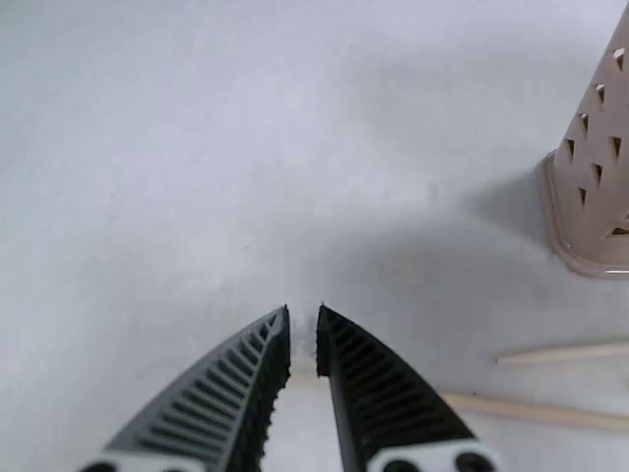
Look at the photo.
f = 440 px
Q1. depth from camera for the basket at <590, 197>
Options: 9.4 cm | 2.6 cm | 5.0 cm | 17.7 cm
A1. 17.7 cm

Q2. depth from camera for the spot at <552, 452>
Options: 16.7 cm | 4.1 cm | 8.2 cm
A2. 16.7 cm

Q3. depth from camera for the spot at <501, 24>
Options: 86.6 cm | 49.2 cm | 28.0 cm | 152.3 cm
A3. 28.0 cm

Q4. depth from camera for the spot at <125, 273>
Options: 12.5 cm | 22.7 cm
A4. 22.7 cm

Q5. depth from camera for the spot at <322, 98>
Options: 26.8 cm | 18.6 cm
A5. 26.8 cm

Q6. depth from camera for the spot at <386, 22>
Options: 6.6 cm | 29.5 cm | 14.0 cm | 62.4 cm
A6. 29.5 cm

